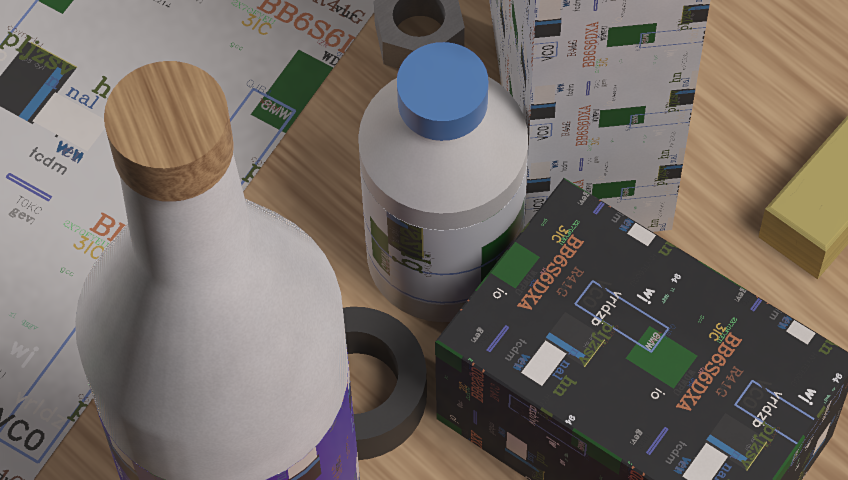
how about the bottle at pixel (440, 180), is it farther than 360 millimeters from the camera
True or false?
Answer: true
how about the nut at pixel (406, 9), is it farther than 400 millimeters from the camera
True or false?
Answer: true
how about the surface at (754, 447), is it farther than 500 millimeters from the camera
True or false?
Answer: true
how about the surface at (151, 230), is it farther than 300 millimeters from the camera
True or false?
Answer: true
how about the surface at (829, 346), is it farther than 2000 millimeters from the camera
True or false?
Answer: false
